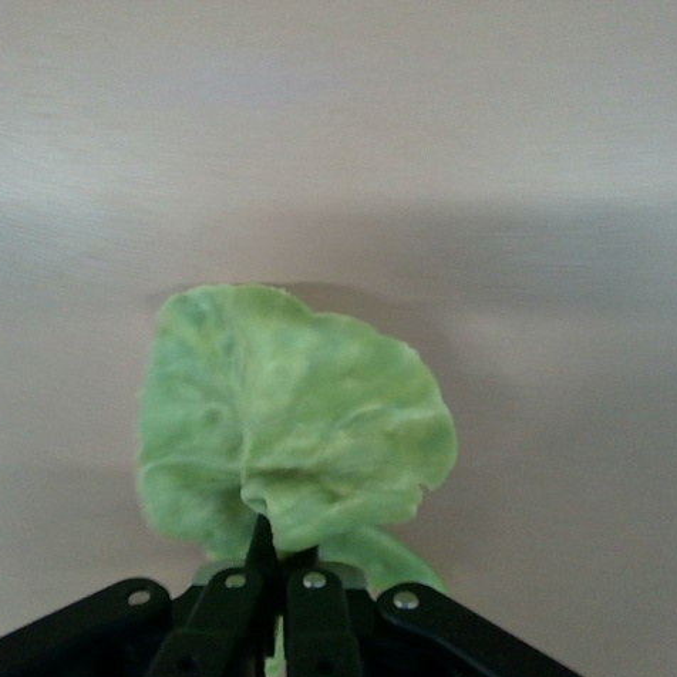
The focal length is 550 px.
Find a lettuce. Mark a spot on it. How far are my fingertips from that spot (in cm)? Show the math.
Where the fingertips would meet: pixel (288, 555), depth ≈ 16.4 cm
Lettuce: pixel (288, 413), depth ≈ 13.1 cm
Ahead = object depth - fingertip depth = 13.1 - 16.4 = -3.3 cm
Right of the fingertips ≈ 0.2 cm
Down from the fingertips ≈ -4.7 cm
Straight-line distance = sqrt(ahead^2 + right^2 + down^2) = sqrt((-3.3)^2 + 0.2^2 + (-4.7)^2) = 5.7 cm
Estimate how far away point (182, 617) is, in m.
0.108
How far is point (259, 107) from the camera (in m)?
0.148
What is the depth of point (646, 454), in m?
0.171
